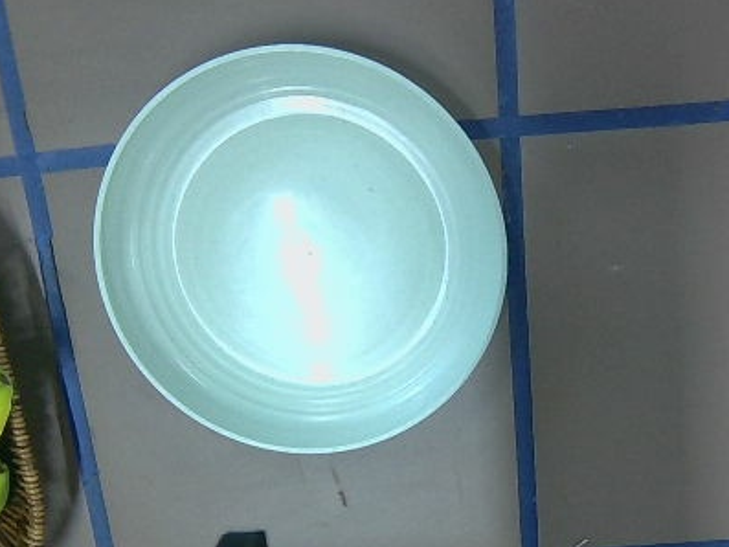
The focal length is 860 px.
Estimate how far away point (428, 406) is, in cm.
42.8
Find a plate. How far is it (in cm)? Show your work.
Position in the image: (300, 243)
Endpoints: (94, 247), (505, 247)
Size in pixels = 505 - 94 = 411 px
Physical size: about 19.4 cm
Depth = focal length * physical size / size in pixels = 860 * 19.4 / 411 = 40.6 cm
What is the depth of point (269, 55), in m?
0.383
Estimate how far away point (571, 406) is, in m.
0.454
